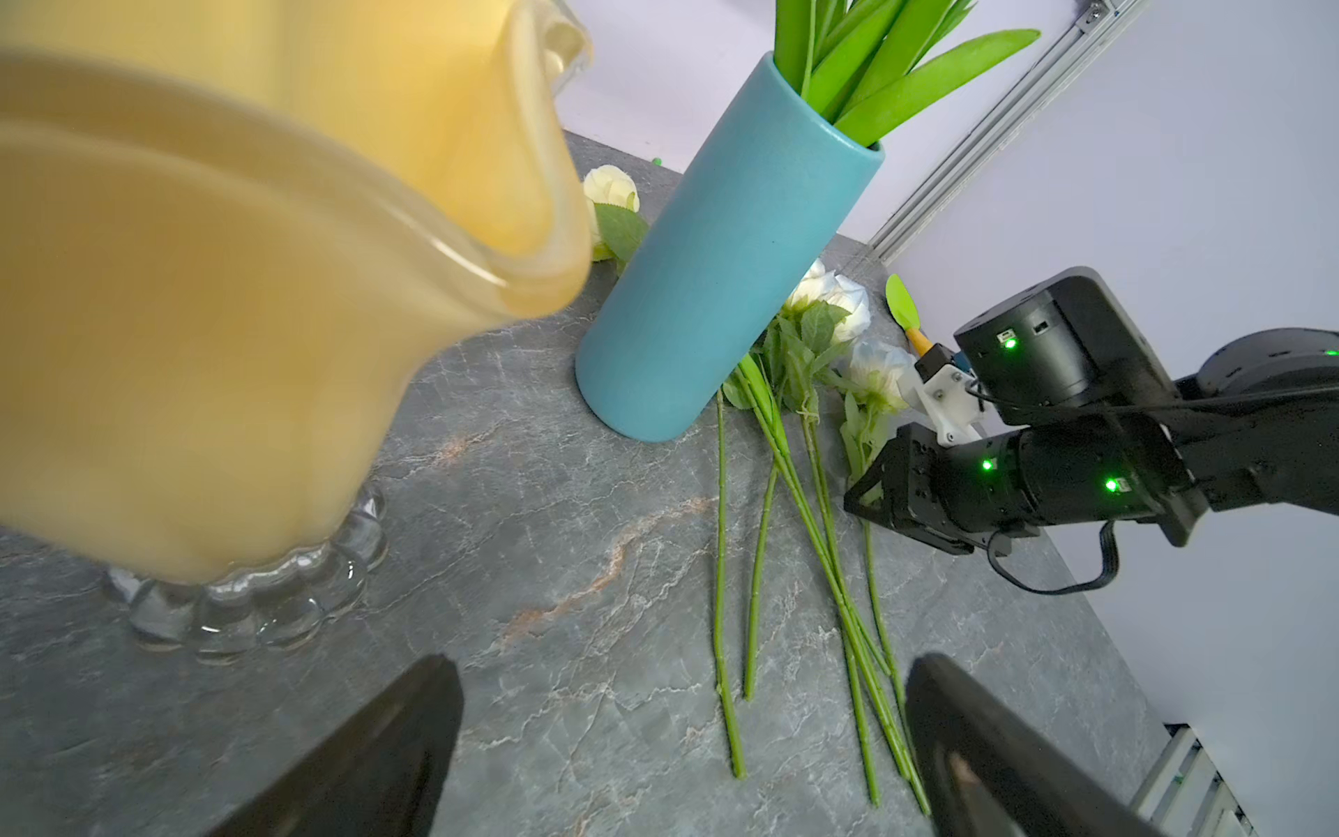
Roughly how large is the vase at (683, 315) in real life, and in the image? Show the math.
Physical span ≈ 20.6 cm
Endpoints: (610, 427), (818, 114)
Apparent span = √((818 − 610)² + (427 − 114)²) = 376 px
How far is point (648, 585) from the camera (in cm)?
29.0
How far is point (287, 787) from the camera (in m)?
0.066
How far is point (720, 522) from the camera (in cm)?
33.0
